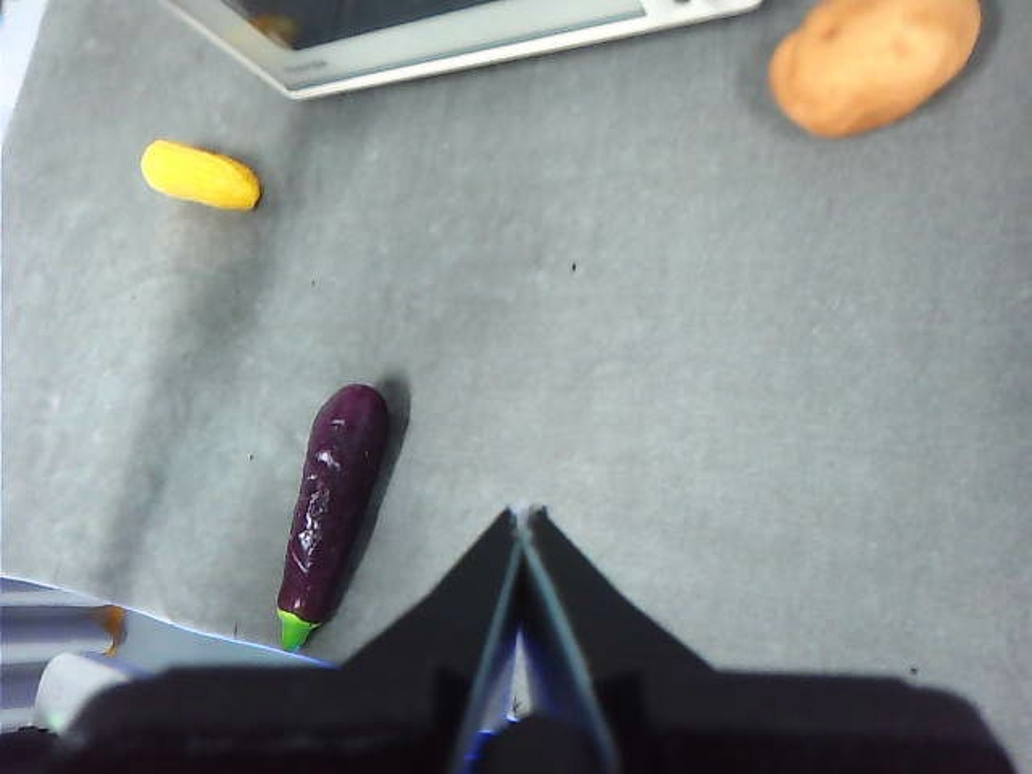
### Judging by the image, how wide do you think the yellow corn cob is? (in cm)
approximately 3.9 centimetres

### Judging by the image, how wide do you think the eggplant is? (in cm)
approximately 4.0 centimetres

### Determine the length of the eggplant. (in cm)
approximately 17.0 centimetres

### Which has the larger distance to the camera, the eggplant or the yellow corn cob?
the yellow corn cob

